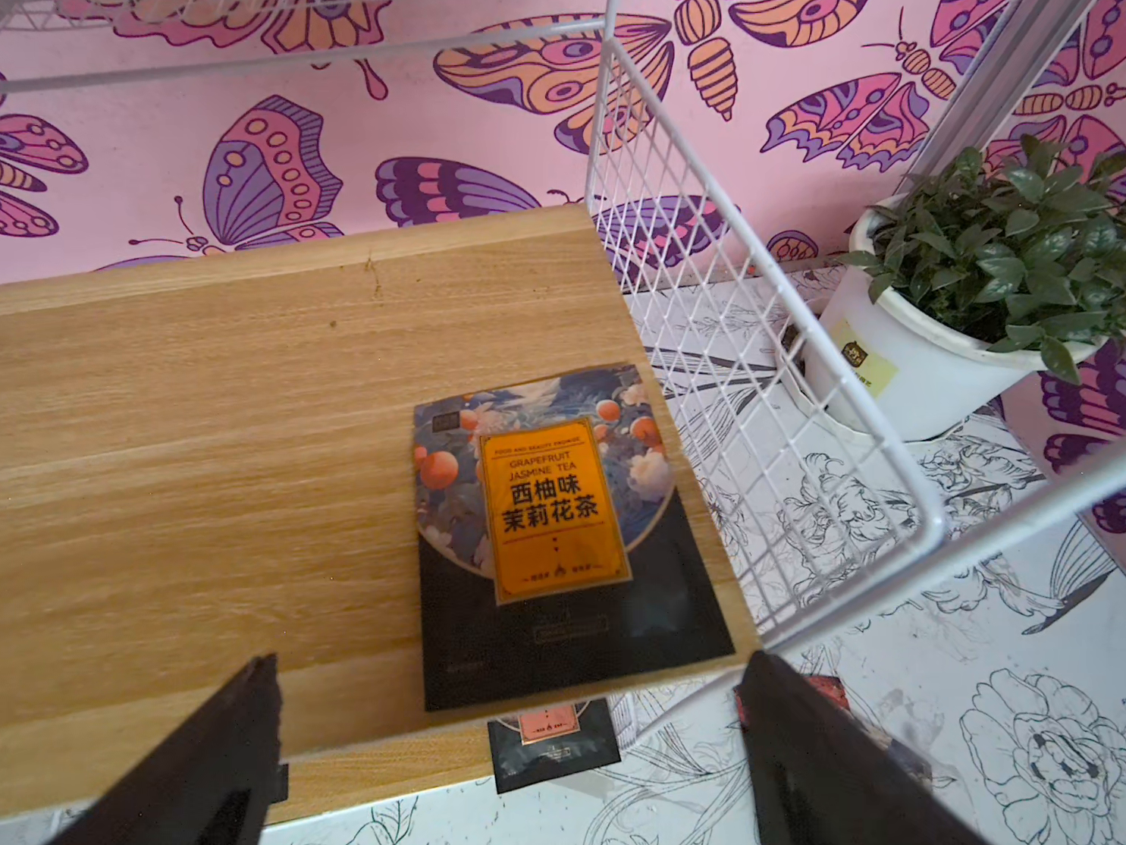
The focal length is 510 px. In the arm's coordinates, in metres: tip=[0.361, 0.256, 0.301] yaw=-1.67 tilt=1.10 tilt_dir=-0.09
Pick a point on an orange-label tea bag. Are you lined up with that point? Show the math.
Orange-label tea bag: pixel (551, 512)
Spot straight below the gripper: (518, 712)
Error right in the image: about 0.010 m
Error up in the image: about 0.048 m
Image right, in the arm's axes = (cos(yaw), sin(yaw)) = (cos(-1.67), sin(-1.67)) = (-0.099, -0.995)
Image up, in the arm's axes = (-sin(yaw), cos(yaw)) = (0.995, -0.099)
Move = error right * image right + error up * image up = 0.010 * (-0.099, -0.995) + 0.048 * (0.995, -0.099) = (0.047, -0.015) m
Goal = tip + move = (0.361, 0.256) + (0.047, -0.015) = (0.408, 0.241) m
Distance to move = sqrt(0.047^2 + (-0.015)^2) = 0.049 m
Lined up (within 0.02 m)? 0.049 >= 0.02, so no
